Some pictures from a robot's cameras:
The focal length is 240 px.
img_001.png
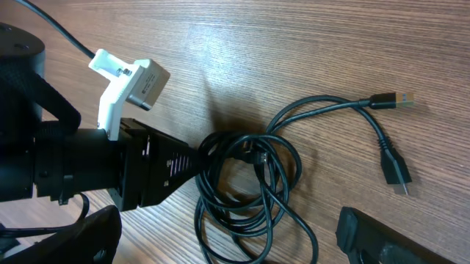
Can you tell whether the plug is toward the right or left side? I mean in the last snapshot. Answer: Right
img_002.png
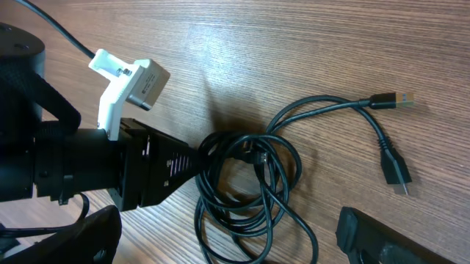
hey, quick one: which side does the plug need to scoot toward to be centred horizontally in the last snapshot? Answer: Left
